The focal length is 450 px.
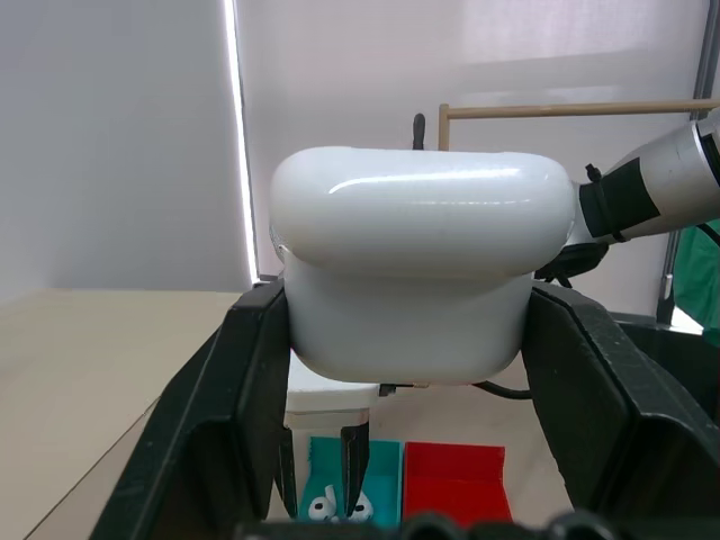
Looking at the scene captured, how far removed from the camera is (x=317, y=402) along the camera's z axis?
231mm

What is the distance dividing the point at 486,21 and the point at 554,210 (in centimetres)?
107.8

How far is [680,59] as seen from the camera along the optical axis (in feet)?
2.93

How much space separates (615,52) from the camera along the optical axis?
92.0 centimetres

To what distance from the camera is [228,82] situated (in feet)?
3.89

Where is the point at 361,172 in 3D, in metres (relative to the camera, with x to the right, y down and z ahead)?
(0.000, -0.017, 0.074)

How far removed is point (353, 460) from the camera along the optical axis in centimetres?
25.2

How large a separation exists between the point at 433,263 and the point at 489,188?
0.051ft

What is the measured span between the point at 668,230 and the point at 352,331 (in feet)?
0.99

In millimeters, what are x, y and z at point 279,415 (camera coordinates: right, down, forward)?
(-15, 27, 84)

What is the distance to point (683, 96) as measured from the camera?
2.955 ft

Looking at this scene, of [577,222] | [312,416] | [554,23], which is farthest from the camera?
[554,23]

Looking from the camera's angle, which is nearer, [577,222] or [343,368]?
[343,368]

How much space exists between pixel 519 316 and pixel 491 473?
10.54 inches

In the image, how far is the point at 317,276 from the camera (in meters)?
0.08

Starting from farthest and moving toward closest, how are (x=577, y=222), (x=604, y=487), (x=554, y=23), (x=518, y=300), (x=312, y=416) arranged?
(x=554, y=23) > (x=577, y=222) > (x=312, y=416) > (x=518, y=300) > (x=604, y=487)

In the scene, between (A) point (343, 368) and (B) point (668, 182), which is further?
(B) point (668, 182)

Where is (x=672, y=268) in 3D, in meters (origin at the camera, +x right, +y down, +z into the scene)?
(0.701, -0.009, 0.983)

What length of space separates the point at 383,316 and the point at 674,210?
0.936 feet

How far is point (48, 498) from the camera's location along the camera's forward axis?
31.4 cm

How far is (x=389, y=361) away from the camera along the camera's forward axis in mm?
91

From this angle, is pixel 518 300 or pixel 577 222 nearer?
pixel 518 300

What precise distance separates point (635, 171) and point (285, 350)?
0.979 feet
